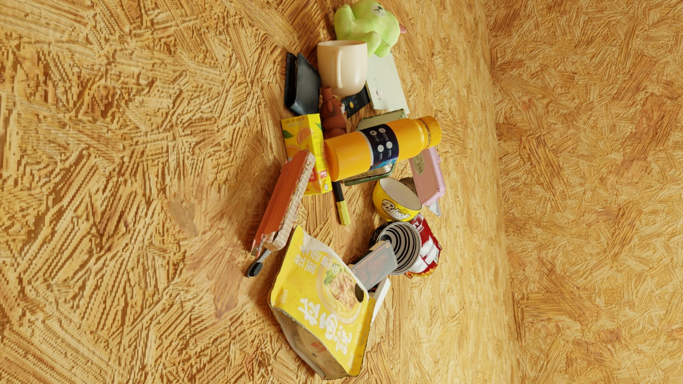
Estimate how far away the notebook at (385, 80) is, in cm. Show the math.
Edge pixels: (374, 54), (391, 111)
Actual size ≈ 15.0 cm
Apparent size = √((391 − 374)² + (111 − 54)²) = 59 px
Focal length ≈ 490 px
Distance = focal length × actual size ÷ apparent size = 490 × 15.0 ÷ 59 = 124.6 cm
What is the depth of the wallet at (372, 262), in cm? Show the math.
Edge pixels: (352, 273), (390, 242)
Actual size ≈ 10.0 cm
Apparent size = √((390 − 352)² + (273 − 242)²) = 49 px
Distance = focal length × actual size ÷ apparent size = 490 × 10.0 ÷ 49 = 100.0 cm
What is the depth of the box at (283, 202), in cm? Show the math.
Edge pixels: (300, 150), (257, 256)
Actual size ≈ 17.3 cm
Apparent size = √((300 − 257)² + (256 − 150)²) = 114 px
Distance = focal length × actual size ÷ apparent size = 490 × 17.3 ÷ 114 = 74.4 cm
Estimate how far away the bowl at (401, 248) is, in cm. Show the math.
Edge pixels: (395, 221), (395, 274)
Actual size ≈ 12.0 cm
Apparent size = 274 − 221 = 53 px
Distance = focal length × actual size ÷ apparent size = 490 × 12.0 ÷ 53 = 110.9 cm
